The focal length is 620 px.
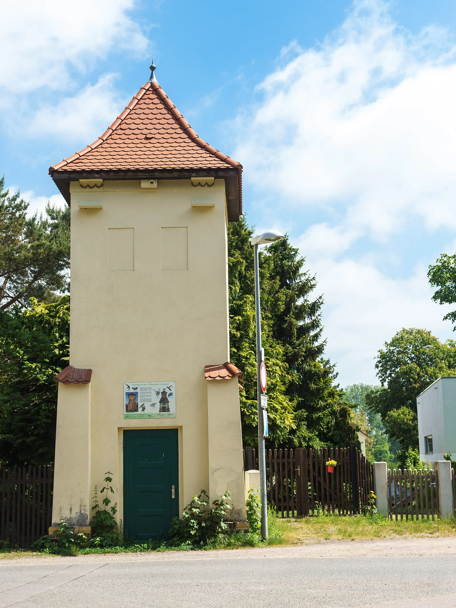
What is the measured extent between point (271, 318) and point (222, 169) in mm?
19029

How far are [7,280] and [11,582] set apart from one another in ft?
82.7

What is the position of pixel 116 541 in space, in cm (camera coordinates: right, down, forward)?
(-223, 475, 1243)

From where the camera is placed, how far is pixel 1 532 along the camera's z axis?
43.8 feet

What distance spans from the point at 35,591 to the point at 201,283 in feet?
24.2

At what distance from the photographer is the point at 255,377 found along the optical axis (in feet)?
78.3

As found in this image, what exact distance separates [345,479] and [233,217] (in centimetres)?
789

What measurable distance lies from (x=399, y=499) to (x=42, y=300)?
73.4 feet

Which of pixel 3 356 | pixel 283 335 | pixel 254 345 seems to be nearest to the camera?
pixel 3 356

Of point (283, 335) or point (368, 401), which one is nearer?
point (283, 335)

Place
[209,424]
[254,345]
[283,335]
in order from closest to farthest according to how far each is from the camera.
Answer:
1. [209,424]
2. [254,345]
3. [283,335]

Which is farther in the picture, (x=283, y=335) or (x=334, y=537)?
(x=283, y=335)

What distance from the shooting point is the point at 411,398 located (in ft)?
177

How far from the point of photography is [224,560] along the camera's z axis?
1055 centimetres

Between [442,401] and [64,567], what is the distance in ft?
73.9

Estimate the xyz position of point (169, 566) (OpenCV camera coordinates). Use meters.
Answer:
(-0.95, 4.23, 10.00)

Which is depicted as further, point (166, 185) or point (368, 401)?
point (368, 401)

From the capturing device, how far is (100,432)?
43.0 feet

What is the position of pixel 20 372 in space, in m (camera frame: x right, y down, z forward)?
(-5.99, 1.99, 17.95)

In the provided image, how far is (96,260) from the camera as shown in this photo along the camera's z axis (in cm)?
1392

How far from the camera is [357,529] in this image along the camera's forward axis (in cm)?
1372

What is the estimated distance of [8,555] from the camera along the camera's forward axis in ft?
39.1

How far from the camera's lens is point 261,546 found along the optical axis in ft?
39.6
